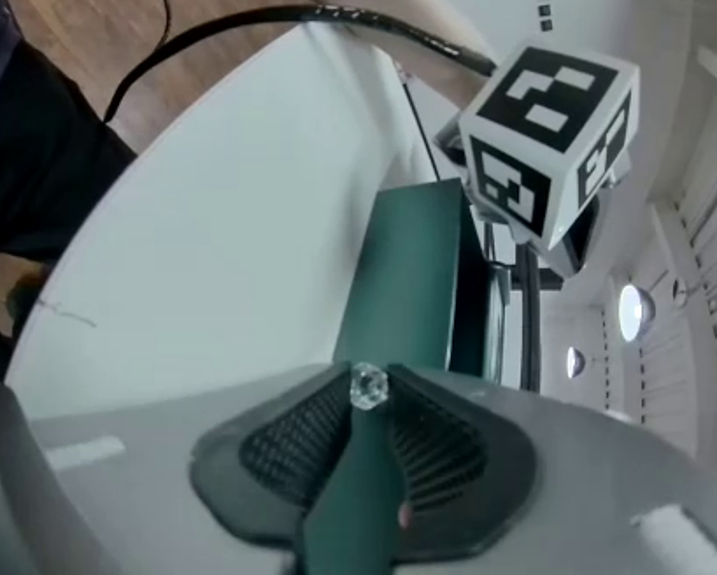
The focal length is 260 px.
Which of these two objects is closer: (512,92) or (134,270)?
(134,270)

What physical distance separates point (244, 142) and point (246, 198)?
1.9 cm

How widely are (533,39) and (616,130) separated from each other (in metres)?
0.057

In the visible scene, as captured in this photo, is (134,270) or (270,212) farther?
(270,212)

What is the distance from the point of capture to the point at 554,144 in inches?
2.58

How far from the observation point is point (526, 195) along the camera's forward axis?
3.50 inches

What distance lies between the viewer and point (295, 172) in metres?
0.097

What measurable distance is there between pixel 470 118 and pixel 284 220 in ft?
0.277

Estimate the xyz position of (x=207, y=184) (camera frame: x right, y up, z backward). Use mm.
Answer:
(-44, 28, -68)

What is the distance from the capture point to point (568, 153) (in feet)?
0.205

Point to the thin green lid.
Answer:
(414, 279)

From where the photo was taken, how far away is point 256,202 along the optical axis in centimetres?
8.3

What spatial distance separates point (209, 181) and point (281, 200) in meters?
0.029

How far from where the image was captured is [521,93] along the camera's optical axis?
0.074 m

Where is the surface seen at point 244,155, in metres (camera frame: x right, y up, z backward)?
(-0.038, 0.042, -0.077)

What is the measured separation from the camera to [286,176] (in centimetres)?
9.3

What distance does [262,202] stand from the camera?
85 mm

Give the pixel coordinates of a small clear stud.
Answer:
(370, 388)

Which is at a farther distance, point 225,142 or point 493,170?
point 493,170
